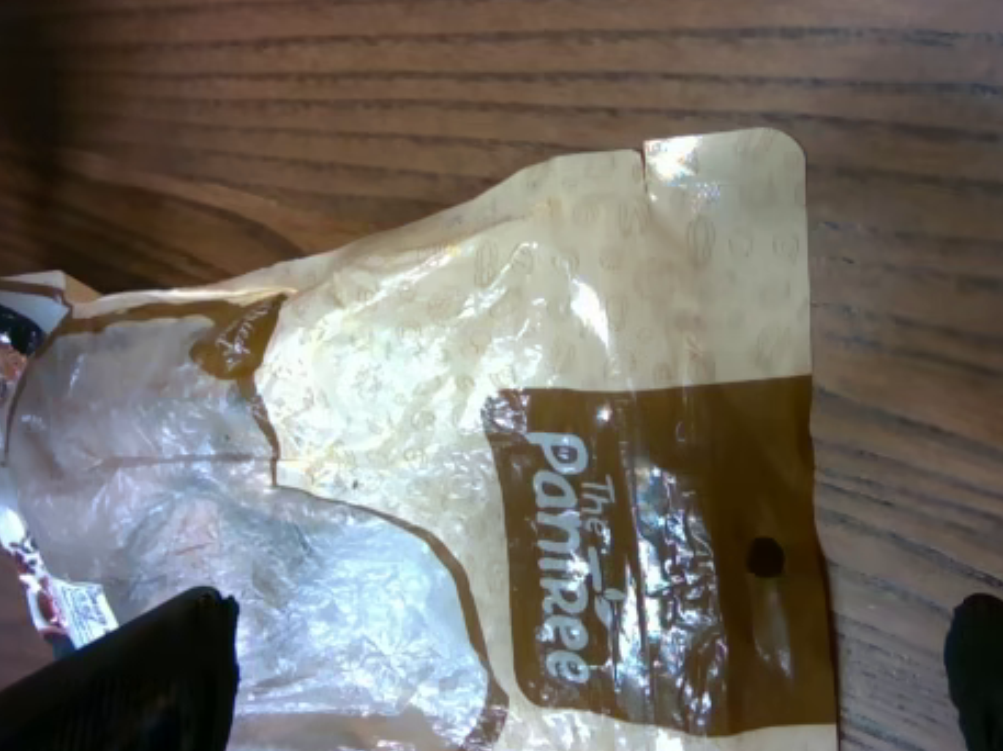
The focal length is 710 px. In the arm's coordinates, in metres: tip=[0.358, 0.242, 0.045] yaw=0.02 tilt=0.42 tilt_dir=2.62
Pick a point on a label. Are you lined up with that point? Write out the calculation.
Label: pixel (666, 569)
Where the gripper would land: (688, 510)
Gap right in the image: about -0.003 m
Gap up in the image: about -0.012 m
Image right, in the arm's axes = (cos(yaw), sin(yaw)) = (cos(0.02), sin(0.02)) = (1.000, 0.020)
Image up, in the arm's axes = (-sin(yaw), cos(yaw)) = (-0.020, 1.000)
Move = gap right * image right + gap up * image up = -0.003 * (1.000, 0.020) + (-0.012) * (-0.020, 1.000) = (-0.003, -0.012) m
Goal = tip + move = (0.358, 0.242) + (-0.003, -0.012) = (0.355, 0.230) m
Distance to move = sqrt((-0.003)^2 + (-0.012)^2) = 0.012 m
Lined up (within 0.02 m)? 0.012 < 0.02, so yes
